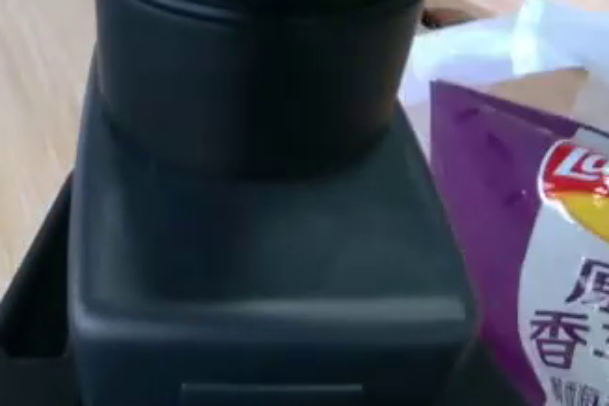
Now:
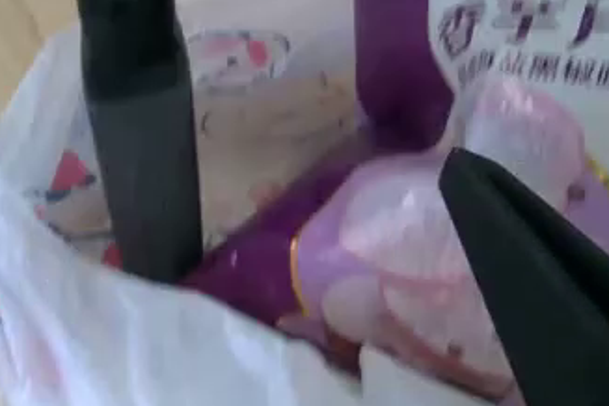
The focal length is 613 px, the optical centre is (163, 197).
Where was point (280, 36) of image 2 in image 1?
hidden
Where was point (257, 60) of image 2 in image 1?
hidden
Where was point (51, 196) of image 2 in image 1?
hidden
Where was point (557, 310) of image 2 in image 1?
on the gripper
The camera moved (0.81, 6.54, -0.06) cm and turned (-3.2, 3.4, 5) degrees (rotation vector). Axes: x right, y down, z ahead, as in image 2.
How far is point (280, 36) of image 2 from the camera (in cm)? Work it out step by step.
Match in image 1: hidden, so can't triangulate
Depth by eye ≈ 27.5 cm
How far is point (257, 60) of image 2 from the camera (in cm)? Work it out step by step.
Match in image 1: hidden, so can't triangulate
Depth by eye ≈ 27.5 cm
